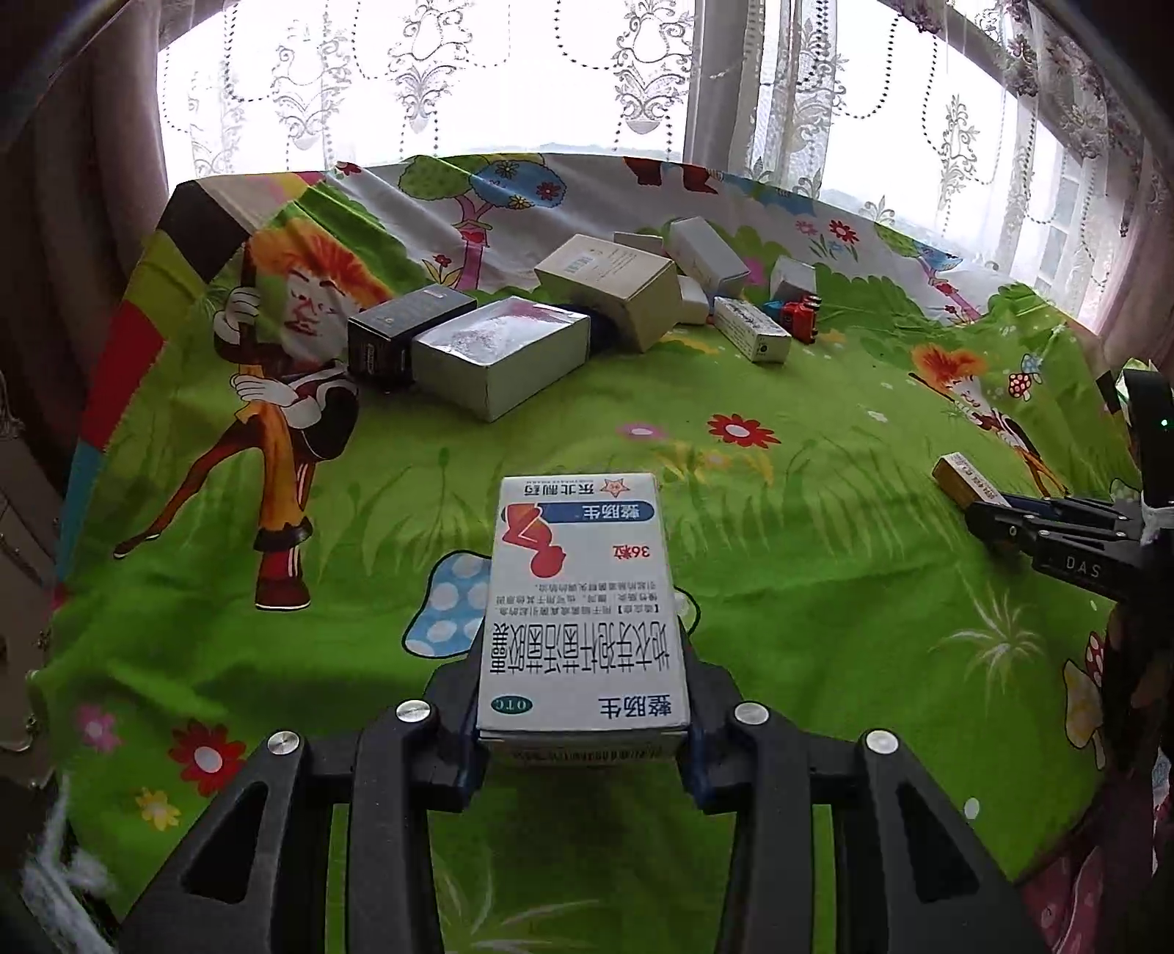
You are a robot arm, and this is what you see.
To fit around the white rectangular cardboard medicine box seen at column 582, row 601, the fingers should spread 3.9 centimetres.
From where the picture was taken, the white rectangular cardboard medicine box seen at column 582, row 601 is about 9.1 centimetres away.
